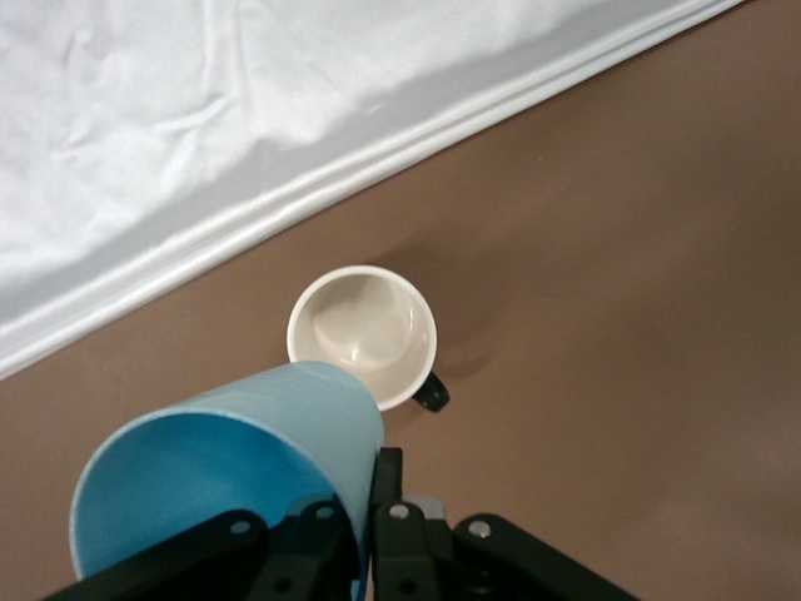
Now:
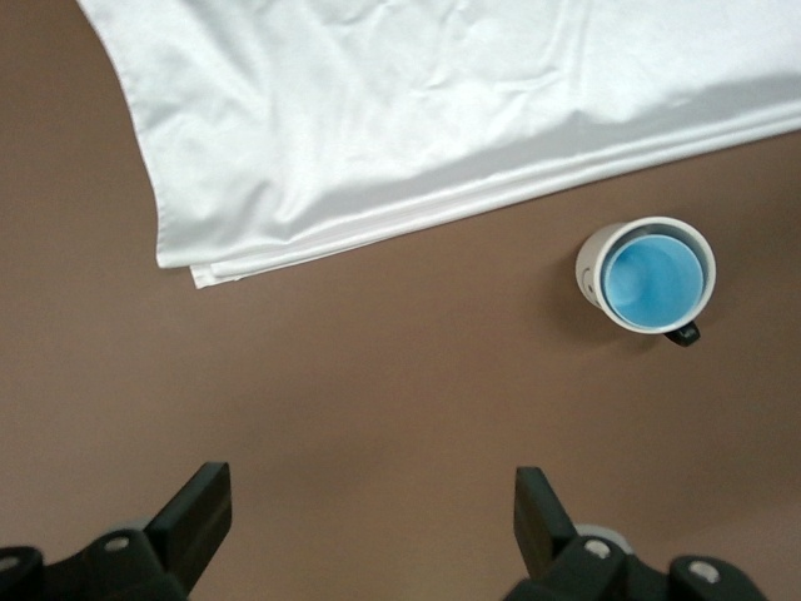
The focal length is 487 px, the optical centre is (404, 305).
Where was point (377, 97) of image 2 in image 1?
[8, 168]
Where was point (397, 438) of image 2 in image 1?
hidden
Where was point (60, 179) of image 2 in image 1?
out of view
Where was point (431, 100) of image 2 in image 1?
[79, 160]
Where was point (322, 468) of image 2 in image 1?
out of view
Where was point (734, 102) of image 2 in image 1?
[435, 97]
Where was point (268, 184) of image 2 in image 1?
out of view
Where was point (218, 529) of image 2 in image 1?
on the gripper
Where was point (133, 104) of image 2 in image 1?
out of view
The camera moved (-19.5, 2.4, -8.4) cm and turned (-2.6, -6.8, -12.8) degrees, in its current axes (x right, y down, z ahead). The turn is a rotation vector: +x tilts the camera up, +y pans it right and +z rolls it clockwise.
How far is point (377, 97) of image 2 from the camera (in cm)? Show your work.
Match in image 1: (8, 168)
Lens distortion: small
With the camera's turn undone = (8, 168) rotated by (2.6, 6.8, 12.8) degrees = (129, 82)
Disparity in x = 129 - 377 = -248 px
Pixels from centre = 129 - 404 = -275 px
Depth = (focal length · move right - pixels from centre · move ahead) / disparity = (487 · (-19.5) - (-275) · (-8.4)) / (-248) = (-9496.5 - 2310) / (-248) = -11806.5 / (-248) = 47.6 cm
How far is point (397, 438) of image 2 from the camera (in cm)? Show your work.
Match in image 1: hidden, so can't triangulate
Estimated depth ≈ 52.6 cm
